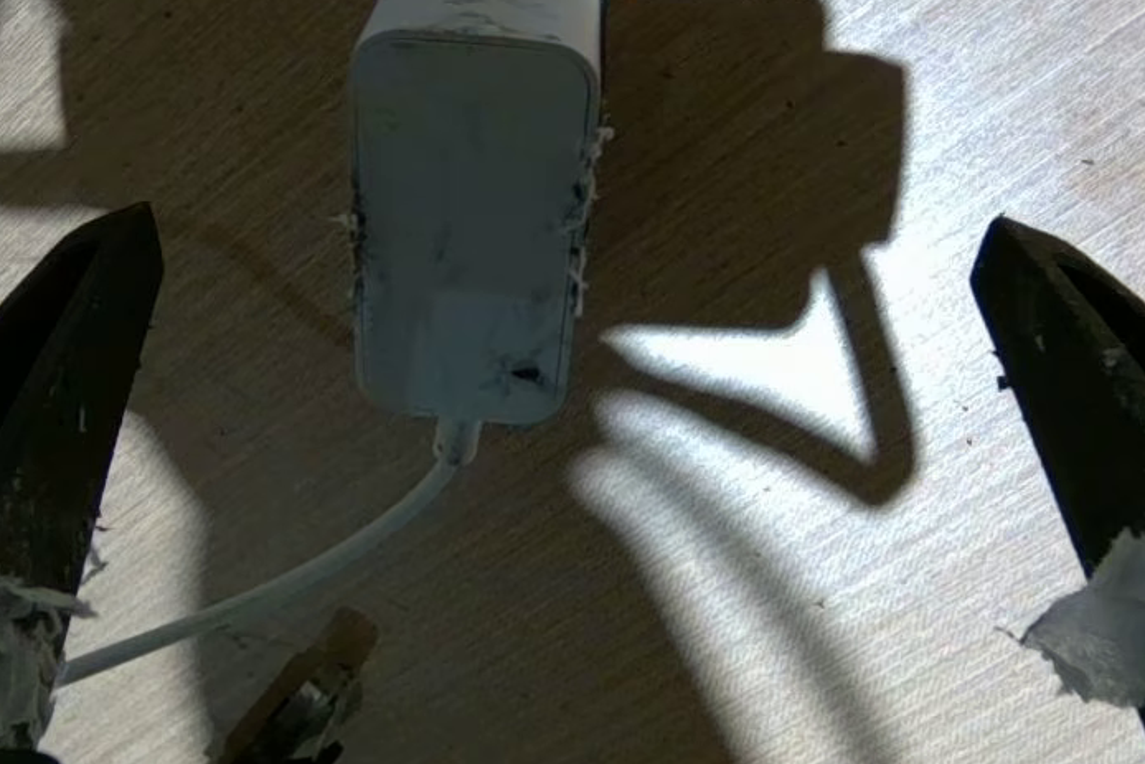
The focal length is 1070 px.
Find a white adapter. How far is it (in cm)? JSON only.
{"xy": [474, 80], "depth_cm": 11.3}
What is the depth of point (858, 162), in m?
0.182
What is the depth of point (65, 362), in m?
0.099
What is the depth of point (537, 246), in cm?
11.9
